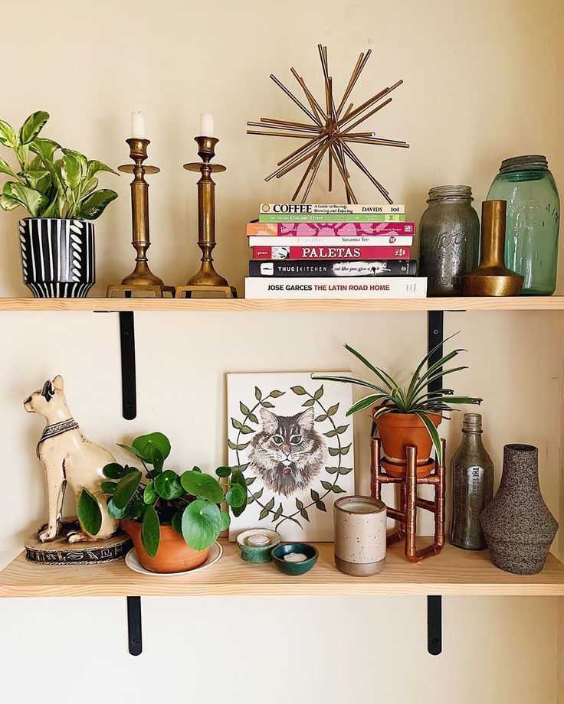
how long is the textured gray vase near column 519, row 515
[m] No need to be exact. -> About 0.2 m
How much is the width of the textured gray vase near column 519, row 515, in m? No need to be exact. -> About 0.1 m
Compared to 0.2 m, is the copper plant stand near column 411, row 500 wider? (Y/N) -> N
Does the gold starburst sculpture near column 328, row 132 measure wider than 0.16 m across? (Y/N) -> Y
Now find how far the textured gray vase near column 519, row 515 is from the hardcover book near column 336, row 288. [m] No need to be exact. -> About 0.4 m
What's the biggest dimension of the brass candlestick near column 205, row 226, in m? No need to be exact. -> About 0.2 m
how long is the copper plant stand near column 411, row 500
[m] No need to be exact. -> About 0.2 m
